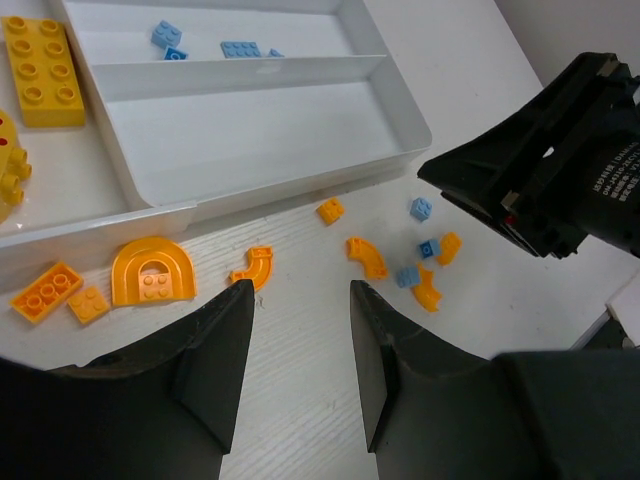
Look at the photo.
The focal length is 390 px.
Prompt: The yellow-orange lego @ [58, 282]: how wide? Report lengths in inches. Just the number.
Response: 0.7

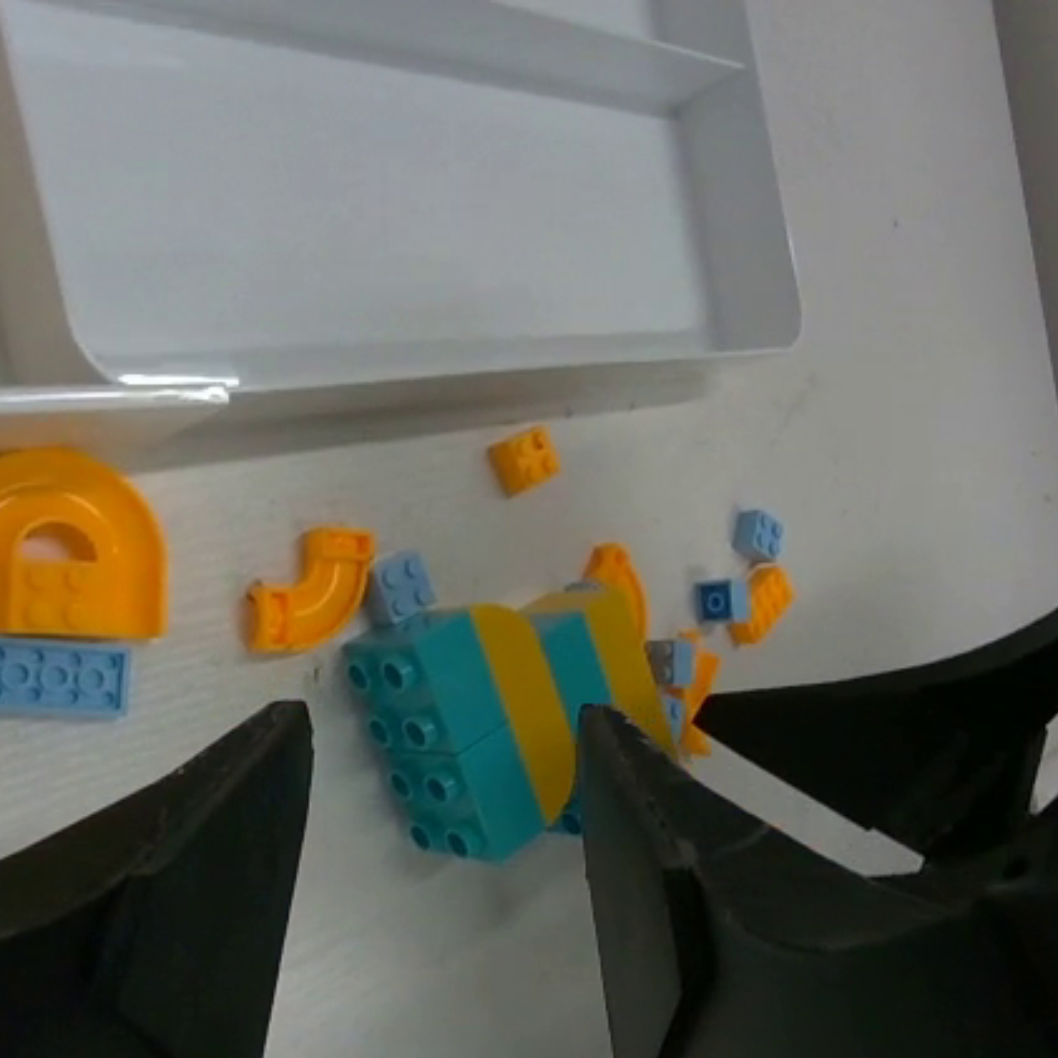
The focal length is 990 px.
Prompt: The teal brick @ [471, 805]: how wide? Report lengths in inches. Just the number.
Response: 1.4

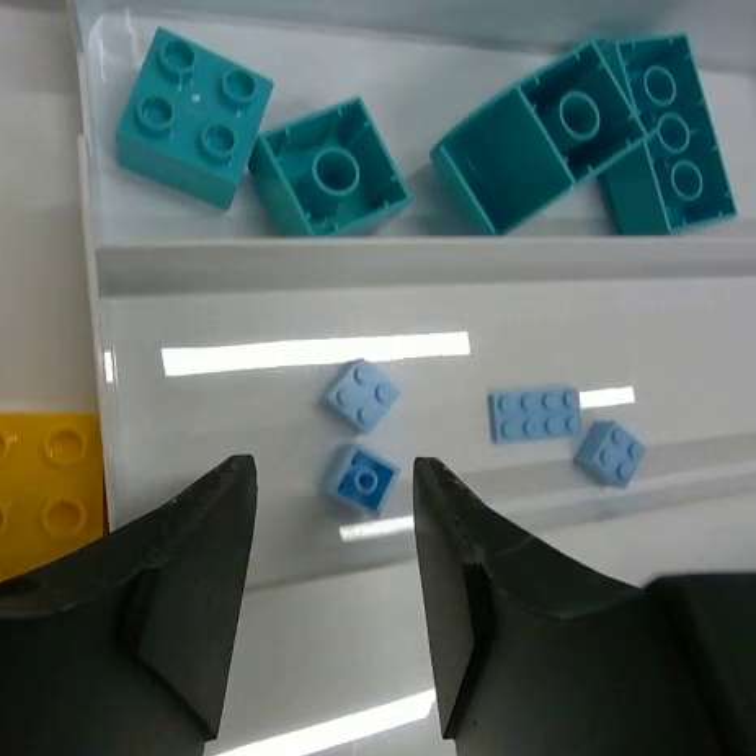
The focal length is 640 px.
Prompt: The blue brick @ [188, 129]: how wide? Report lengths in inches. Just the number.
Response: 1.2

